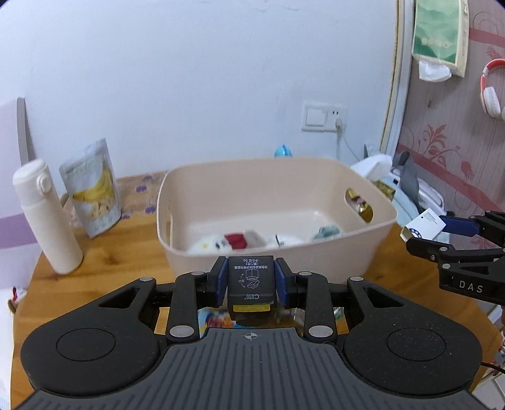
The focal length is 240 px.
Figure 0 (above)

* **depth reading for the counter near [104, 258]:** 32.8 cm
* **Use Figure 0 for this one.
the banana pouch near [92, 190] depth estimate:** 34.9 cm
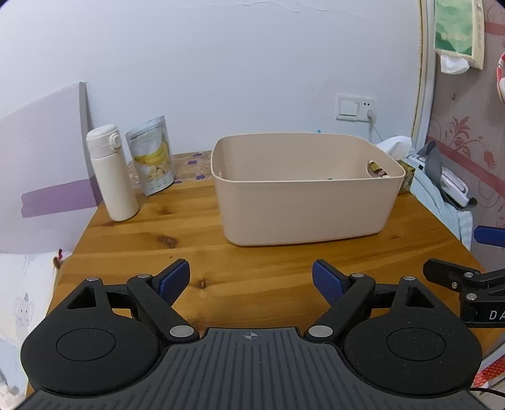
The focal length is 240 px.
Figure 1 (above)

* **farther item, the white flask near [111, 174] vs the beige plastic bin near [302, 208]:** the white flask
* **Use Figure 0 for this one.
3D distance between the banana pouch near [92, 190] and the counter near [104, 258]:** 12.5 cm
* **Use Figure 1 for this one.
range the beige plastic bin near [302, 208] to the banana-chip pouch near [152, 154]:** 34.6 cm
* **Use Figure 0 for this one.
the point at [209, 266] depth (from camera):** 20.4 cm
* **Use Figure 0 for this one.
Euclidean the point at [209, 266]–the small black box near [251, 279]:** 8.7 cm
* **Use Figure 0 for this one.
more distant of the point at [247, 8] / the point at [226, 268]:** the point at [247, 8]
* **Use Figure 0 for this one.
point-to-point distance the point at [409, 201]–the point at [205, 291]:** 58.5 cm
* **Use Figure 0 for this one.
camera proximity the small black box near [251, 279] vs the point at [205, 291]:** the point at [205, 291]
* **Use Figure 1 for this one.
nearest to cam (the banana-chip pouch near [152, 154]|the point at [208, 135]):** the banana-chip pouch near [152, 154]
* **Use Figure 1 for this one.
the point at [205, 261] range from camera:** 33.1 cm
